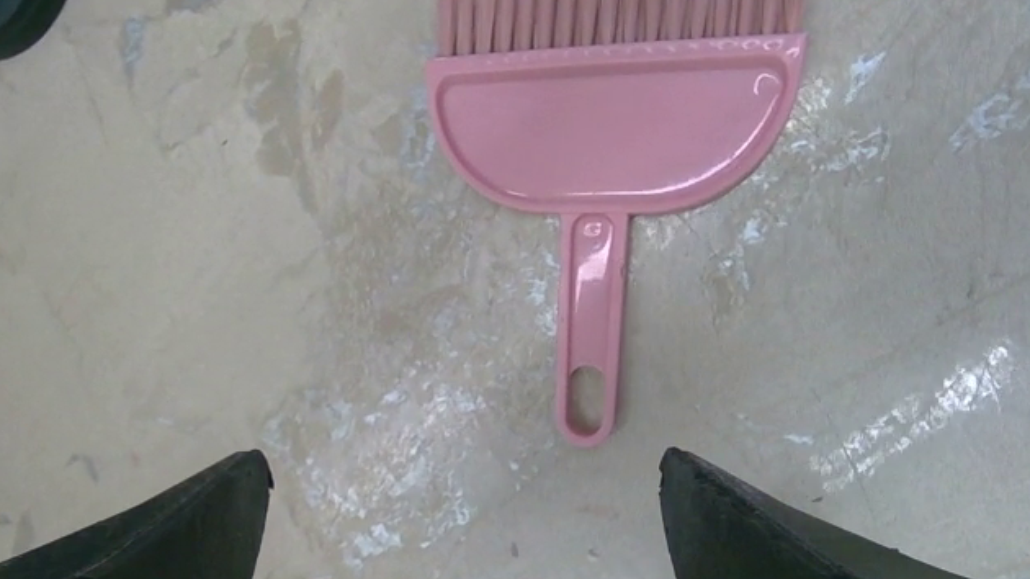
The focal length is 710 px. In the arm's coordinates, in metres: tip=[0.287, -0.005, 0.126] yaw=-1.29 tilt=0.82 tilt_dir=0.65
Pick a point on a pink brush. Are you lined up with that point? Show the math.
Pink brush: at (613, 89)
Going straight down, the gripper lands at: (573, 436)
Offset right in the image ≈ 0.015 m
Offset up in the image ≈ 0.116 m
Image right, in the arm's axes = (cos(yaw), sin(yaw)) = (cos(-1.29), sin(-1.29)) = (0.277, -0.961)
Image up, in the arm's axes = (-sin(yaw), cos(yaw)) = (0.961, 0.277)
Move = offset right × image right + offset up × image up = 0.015 × (0.277, -0.961) + 0.116 × (0.961, 0.277) = (0.116, 0.018) m
Goal = tip + move = (0.287, -0.005) + (0.116, 0.018) = (0.403, 0.013) m
Length of the move = √(0.116² + 0.018²) = 0.117 m
Lined up (within 0.02 m)? 0.117 ≥ 0.02, so no
